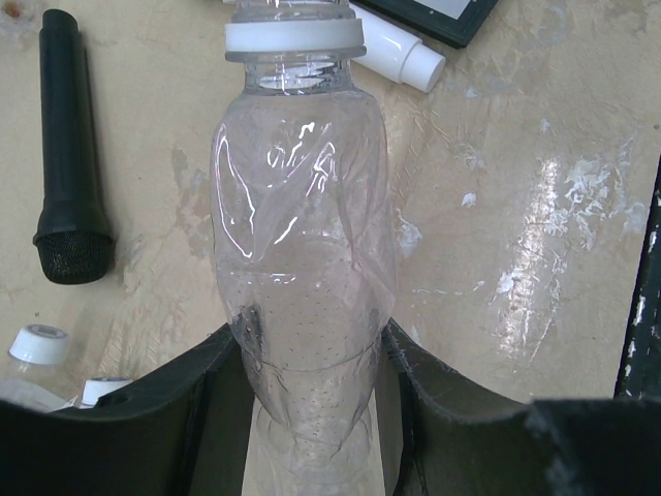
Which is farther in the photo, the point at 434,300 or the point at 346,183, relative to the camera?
the point at 434,300

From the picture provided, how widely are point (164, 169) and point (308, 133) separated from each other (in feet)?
0.885

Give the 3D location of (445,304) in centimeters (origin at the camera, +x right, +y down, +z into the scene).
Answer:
(7.1, 3.5, 26.2)

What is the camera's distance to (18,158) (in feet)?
1.150

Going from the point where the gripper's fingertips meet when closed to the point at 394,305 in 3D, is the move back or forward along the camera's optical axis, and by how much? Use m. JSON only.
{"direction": "forward", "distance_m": 0.121}

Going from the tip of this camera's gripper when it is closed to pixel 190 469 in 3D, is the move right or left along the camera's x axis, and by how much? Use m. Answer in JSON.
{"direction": "left", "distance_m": 0.019}

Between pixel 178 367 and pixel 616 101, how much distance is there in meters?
0.303

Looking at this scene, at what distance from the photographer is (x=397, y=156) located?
0.283 m

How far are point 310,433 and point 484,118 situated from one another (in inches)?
9.66

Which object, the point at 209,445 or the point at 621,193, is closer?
the point at 209,445

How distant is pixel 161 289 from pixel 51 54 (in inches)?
8.45

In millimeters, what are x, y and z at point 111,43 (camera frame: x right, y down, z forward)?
(-198, -182, 349)

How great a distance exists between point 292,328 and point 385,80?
0.820ft

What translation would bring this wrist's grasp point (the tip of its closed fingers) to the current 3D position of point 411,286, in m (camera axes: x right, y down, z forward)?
(0.058, -0.001, 0.120)

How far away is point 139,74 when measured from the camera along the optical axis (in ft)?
1.109

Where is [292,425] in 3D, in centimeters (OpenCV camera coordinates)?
(-1.2, 4.6, 10.5)

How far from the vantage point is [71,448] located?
1.77 inches

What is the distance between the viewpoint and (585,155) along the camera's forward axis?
0.850 ft

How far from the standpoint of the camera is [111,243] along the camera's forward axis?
30.5cm

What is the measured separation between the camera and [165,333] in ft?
0.978

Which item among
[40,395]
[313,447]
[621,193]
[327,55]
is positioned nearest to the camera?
[327,55]

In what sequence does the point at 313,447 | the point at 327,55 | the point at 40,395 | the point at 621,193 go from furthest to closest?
the point at 40,395
the point at 621,193
the point at 313,447
the point at 327,55

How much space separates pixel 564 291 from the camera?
249 millimetres

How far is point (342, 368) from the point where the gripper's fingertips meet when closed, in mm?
50

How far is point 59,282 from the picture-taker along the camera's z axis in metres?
0.285

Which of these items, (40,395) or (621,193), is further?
(40,395)
